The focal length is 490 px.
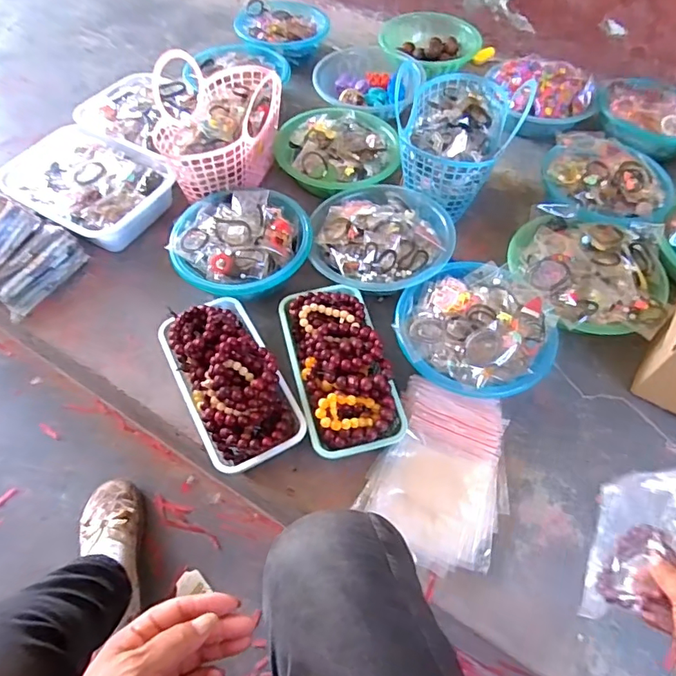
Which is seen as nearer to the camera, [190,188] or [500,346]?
[500,346]

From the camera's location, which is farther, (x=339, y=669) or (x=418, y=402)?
(x=418, y=402)

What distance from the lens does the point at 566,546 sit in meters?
0.621

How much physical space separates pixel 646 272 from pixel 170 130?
79.8 cm

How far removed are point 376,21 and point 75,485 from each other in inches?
51.27

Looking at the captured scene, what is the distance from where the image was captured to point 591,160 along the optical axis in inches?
35.19

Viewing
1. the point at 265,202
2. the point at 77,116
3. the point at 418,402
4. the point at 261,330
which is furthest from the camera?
the point at 77,116

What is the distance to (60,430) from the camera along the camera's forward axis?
36.62 inches

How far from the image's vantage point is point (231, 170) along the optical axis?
2.686ft

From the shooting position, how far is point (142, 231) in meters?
0.886

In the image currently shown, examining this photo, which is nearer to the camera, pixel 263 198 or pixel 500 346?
pixel 500 346

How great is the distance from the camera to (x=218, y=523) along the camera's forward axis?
81.9cm

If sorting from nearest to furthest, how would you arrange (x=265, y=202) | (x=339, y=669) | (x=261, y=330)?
(x=339, y=669) < (x=261, y=330) < (x=265, y=202)

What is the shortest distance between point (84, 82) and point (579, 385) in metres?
1.196

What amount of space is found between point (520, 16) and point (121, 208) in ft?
3.335

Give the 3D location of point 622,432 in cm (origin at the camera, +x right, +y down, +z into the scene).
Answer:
(40.5, 13.4, 70.1)

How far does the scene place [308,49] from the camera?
3.932ft

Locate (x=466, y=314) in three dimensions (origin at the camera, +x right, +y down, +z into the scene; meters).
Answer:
(0.180, -0.033, 0.691)

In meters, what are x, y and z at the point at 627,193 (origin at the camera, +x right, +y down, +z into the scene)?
(0.487, -0.243, 0.828)

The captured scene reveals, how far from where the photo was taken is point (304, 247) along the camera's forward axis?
77.9 cm

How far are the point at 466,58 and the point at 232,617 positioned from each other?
1.263 m

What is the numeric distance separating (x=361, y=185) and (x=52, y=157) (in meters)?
0.554

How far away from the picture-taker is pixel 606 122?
1.002 metres
